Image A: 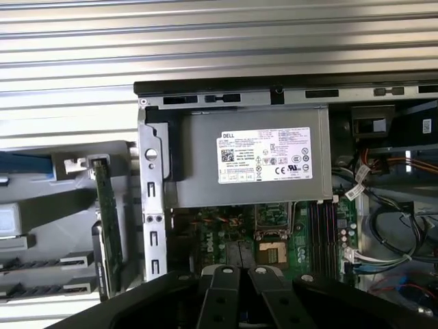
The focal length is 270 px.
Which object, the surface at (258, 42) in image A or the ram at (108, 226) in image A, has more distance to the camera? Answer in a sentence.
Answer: Of the surface at (258, 42) in image A and the ram at (108, 226) in image A, the one with the larger depth is the surface at (258, 42) in image A.
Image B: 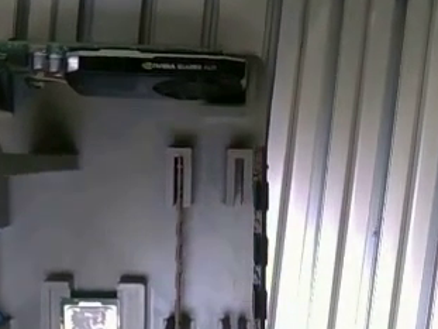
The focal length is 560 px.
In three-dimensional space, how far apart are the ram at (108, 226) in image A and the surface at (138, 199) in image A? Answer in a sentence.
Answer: Measured in 3D, the distance from the ram at (108, 226) in image A to the surface at (138, 199) in image A is 6.8 centimeters.
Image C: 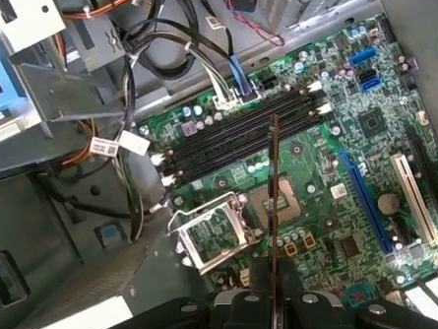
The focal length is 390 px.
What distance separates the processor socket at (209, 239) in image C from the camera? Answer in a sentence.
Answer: Seen from the camera, the processor socket at (209, 239) in image C lies at a depth of 36.9 centimeters.
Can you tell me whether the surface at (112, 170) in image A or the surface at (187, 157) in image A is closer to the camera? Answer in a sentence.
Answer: Measured from the camera, the closer of the surface at (112, 170) in image A and the surface at (187, 157) in image A is the surface at (187, 157) in image A.
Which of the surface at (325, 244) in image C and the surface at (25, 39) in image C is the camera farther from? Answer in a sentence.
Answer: Depth comparison of the surface at (325, 244) in image C and the surface at (25, 39) in image C: the farther is the surface at (325, 244) in image C.
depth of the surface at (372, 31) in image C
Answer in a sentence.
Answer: Seen from the camera, the surface at (372, 31) in image C lies at a depth of 32.4 centimeters.
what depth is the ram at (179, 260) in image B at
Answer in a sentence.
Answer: In camera coordinates, the ram at (179, 260) in image B has a depth of 34.7 centimeters.
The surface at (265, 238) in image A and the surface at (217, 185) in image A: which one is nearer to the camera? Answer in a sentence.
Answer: Between the surface at (265, 238) in image A and the surface at (217, 185) in image A, the one that comes first in depth is the surface at (217, 185) in image A.
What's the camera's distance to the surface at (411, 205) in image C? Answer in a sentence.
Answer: From where the picture was taken, the surface at (411, 205) in image C is about 34.3 centimeters away.
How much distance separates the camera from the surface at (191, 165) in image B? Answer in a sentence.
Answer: By my estimate, the surface at (191, 165) in image B is 33.3 centimeters from the camera.
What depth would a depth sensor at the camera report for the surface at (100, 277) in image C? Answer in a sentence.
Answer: The surface at (100, 277) in image C sits 29.5 centimeters from the camera.
